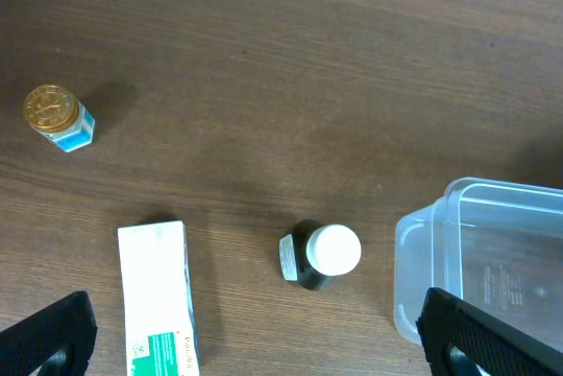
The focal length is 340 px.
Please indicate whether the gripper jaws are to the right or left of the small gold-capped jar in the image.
right
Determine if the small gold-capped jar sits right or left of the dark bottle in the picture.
left
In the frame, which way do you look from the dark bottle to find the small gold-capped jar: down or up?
up
